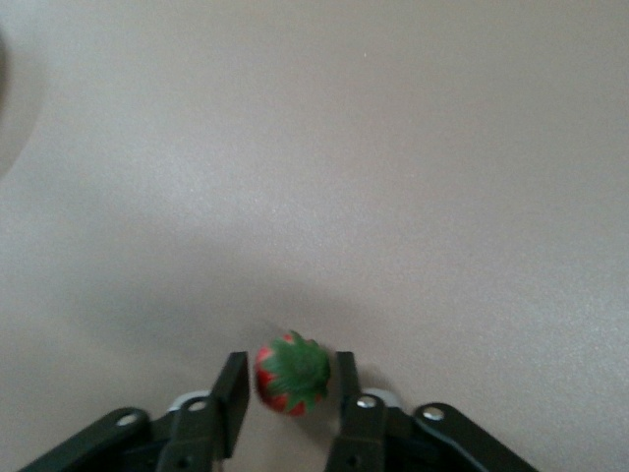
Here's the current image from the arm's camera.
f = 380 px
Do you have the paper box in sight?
Nope
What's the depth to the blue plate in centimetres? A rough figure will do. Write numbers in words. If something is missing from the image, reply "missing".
missing
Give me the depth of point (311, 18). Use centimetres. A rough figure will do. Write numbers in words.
Twenty-three centimetres
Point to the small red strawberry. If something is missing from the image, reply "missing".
(292, 376)
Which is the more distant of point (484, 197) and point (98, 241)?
Point (98, 241)
